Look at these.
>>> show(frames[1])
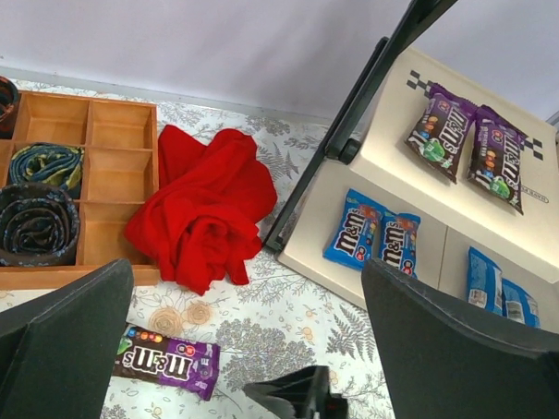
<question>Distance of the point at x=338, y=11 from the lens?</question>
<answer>0.590 m.</answer>
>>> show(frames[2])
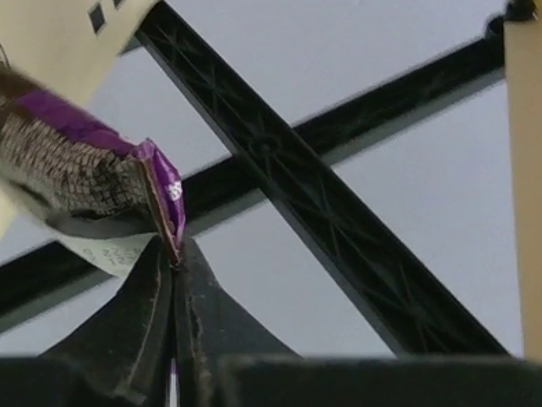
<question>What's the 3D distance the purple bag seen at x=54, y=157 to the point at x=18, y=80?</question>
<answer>0.029 m.</answer>
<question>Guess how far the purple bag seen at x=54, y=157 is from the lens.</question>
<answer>0.129 m.</answer>
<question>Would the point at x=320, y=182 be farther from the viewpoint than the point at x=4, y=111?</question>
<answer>Yep.</answer>
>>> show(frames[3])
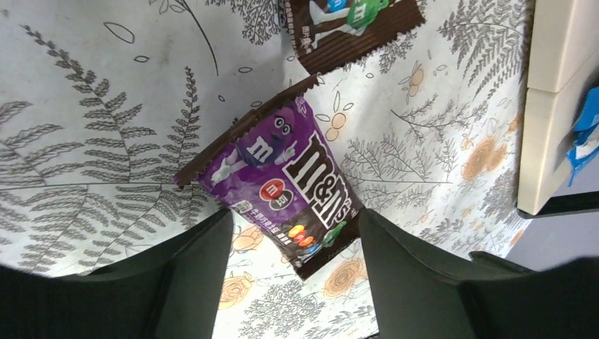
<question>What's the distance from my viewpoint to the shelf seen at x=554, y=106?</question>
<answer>0.253 m.</answer>
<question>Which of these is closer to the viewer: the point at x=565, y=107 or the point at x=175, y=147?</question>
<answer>The point at x=175, y=147.</answer>
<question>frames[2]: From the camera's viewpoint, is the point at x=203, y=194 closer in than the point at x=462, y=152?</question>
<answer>Yep.</answer>
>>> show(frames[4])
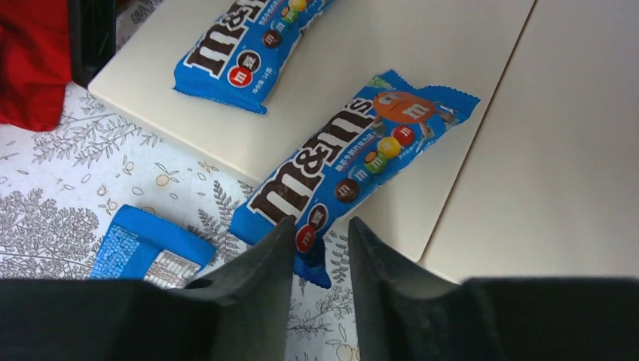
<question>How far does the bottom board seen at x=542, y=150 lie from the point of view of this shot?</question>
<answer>0.185 m.</answer>
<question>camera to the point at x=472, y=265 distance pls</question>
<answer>0.167 m.</answer>
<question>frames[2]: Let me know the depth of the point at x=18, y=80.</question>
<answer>0.143 m.</answer>
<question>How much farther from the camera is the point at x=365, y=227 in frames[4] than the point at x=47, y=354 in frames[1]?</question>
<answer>0.043 m.</answer>
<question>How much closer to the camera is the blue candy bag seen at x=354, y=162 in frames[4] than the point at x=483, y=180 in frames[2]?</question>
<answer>0.277 m.</answer>
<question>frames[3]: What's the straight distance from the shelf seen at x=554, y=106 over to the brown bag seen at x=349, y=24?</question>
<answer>0.237 m.</answer>
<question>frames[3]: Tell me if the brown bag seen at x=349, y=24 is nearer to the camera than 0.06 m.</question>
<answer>Nope.</answer>
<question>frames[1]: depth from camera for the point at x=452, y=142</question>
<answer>0.407 m.</answer>
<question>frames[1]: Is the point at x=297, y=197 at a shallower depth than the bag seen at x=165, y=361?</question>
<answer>Nope.</answer>
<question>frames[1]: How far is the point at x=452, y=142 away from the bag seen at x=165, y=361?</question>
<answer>0.372 m.</answer>
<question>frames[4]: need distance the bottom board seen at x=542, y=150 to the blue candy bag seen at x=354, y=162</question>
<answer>0.114 m.</answer>
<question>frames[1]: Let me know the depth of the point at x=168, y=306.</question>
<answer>0.466 m.</answer>
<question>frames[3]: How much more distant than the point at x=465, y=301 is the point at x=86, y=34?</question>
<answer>0.033 m.</answer>
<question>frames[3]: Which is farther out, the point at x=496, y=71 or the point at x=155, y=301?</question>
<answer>The point at x=496, y=71.</answer>
